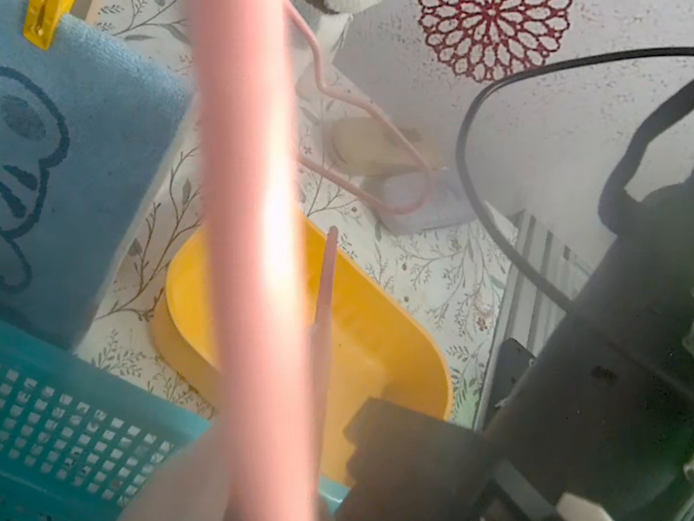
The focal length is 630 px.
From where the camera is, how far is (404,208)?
0.678m

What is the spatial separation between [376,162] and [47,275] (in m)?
0.413

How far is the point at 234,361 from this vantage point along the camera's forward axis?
2.55 inches

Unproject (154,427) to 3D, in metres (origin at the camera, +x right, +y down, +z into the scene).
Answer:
(-0.109, 0.085, 0.354)

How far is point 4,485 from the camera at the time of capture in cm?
38.2

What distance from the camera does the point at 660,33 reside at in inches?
26.31

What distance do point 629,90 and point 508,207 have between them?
0.202 m

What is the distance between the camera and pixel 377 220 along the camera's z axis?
668 millimetres

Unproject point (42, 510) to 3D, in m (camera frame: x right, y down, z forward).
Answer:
(-0.188, 0.140, 0.389)

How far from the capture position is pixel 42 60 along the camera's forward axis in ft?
0.877

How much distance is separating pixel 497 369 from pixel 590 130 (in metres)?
0.302

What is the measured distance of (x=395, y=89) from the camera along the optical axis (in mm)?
820

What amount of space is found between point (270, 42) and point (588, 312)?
0.158 m

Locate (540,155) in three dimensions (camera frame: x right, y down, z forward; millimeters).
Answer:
(238, -128, 799)

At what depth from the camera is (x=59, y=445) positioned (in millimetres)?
368

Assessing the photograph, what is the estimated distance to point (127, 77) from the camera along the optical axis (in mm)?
264

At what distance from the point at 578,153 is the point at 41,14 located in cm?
68.0
